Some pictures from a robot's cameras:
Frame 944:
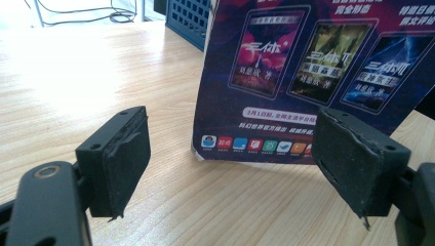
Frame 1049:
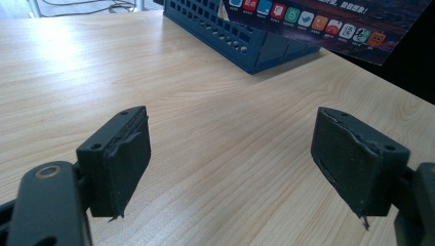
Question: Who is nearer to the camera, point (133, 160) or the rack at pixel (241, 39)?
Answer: Point (133, 160) is the nearer one.

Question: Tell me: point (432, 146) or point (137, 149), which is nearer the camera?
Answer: Point (137, 149) is nearer the lens.

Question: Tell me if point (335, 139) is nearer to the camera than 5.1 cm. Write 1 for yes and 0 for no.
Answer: 0

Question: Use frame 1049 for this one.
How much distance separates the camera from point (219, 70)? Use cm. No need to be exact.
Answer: Around 35 cm.

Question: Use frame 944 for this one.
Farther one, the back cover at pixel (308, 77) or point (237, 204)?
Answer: The farther one is point (237, 204).

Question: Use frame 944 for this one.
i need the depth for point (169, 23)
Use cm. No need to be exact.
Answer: About 47 cm from the camera.

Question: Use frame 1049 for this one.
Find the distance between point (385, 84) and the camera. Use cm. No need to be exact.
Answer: The depth is 44 cm.

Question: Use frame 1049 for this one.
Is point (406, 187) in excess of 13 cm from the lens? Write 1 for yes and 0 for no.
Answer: 0

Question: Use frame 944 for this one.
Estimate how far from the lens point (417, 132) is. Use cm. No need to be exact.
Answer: Close to 37 cm.

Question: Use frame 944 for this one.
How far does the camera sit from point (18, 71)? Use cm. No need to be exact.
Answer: Roughly 27 cm from the viewpoint.

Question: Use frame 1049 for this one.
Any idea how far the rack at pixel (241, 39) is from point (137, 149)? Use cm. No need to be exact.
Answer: Straight line: 30 cm.

